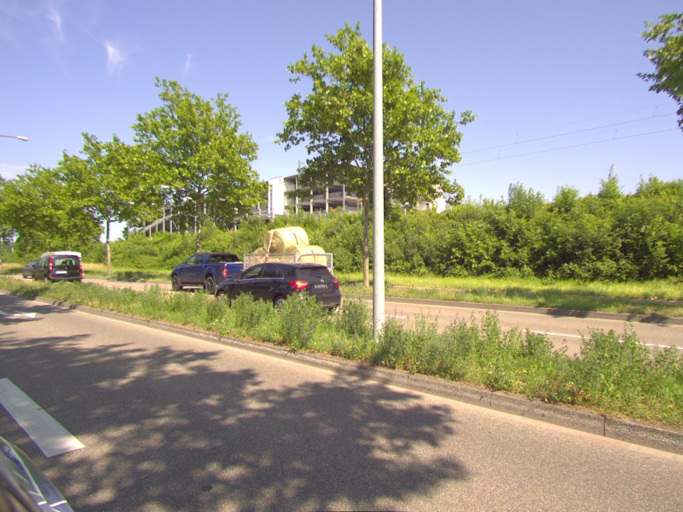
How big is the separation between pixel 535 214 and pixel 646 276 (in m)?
9.55

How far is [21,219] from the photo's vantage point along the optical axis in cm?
5017

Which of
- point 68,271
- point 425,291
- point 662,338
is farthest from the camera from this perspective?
point 68,271

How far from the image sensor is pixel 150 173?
26.4 meters

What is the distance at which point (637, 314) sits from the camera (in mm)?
9802

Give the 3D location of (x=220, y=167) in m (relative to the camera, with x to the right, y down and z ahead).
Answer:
(-7.06, -5.07, 25.38)

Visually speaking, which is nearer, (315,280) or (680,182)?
(315,280)

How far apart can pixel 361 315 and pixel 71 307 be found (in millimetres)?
10669

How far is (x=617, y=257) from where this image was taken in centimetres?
2177

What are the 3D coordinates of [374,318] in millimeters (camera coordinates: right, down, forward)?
(571, 1027, 7161)

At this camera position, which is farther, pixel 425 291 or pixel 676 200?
pixel 676 200

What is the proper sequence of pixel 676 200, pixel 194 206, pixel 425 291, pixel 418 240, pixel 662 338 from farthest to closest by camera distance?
pixel 418 240 → pixel 194 206 → pixel 676 200 → pixel 425 291 → pixel 662 338

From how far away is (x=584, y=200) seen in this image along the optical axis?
95.7ft

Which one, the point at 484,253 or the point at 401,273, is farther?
the point at 401,273

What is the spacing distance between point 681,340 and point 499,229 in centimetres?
2159

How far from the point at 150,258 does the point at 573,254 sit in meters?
57.0

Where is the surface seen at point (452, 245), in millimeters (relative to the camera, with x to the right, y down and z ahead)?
(7418, -700, 28119)

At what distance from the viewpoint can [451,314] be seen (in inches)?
458

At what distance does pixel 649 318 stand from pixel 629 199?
20767 millimetres

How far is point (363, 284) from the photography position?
993 centimetres

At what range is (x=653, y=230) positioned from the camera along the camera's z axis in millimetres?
19816

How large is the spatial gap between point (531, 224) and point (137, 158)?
25649mm

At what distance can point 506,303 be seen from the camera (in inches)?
483
